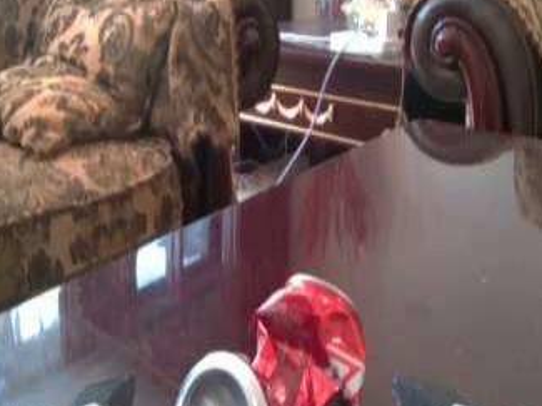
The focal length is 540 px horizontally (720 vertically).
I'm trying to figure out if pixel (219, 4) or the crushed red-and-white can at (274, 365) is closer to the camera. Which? the crushed red-and-white can at (274, 365)
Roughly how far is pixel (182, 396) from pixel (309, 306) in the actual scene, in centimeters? ~8.5 cm
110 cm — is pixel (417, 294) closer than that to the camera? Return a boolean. true
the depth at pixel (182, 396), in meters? ~0.242 m
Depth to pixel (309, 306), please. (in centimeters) ~29.6 cm
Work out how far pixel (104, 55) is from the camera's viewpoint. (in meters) ~1.051 m
